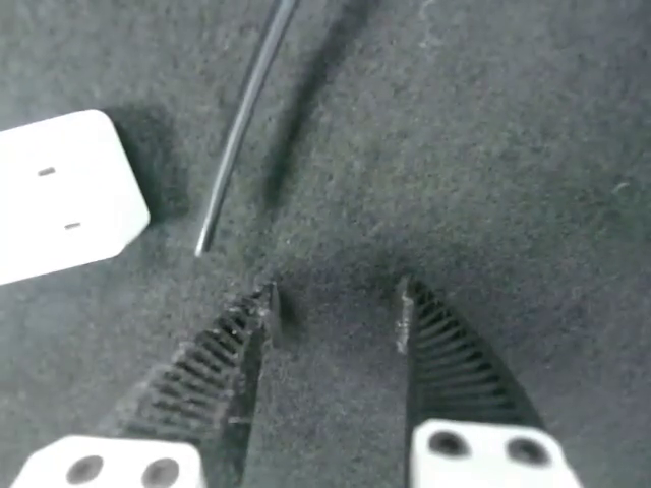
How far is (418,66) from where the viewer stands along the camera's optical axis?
107 millimetres

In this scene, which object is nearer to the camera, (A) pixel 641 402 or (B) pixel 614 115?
(B) pixel 614 115

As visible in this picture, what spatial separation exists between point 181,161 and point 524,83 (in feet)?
0.276

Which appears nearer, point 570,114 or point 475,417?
point 475,417

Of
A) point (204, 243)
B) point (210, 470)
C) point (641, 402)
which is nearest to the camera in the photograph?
point (210, 470)

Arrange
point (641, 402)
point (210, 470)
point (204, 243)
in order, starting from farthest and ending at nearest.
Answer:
point (641, 402)
point (204, 243)
point (210, 470)

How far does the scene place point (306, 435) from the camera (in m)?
0.141

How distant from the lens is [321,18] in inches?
4.12

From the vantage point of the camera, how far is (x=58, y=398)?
140mm

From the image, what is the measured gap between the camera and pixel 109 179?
0.368ft

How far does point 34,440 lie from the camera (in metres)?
0.146

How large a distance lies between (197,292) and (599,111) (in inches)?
4.34

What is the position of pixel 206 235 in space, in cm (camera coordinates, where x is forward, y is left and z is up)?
(10.5, 2.6, 0.1)

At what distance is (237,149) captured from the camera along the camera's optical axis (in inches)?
3.97

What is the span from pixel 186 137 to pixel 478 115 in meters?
0.071

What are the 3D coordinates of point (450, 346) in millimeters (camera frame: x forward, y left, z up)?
(101, -29, -23)

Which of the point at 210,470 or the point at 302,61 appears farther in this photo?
the point at 302,61

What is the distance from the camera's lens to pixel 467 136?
0.366 ft

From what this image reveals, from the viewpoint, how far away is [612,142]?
11.1 cm

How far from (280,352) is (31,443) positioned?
87mm

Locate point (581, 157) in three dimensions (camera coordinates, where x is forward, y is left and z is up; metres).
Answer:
(0.112, -0.063, 0.020)

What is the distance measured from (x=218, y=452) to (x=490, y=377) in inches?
2.15

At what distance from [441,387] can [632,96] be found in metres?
0.081
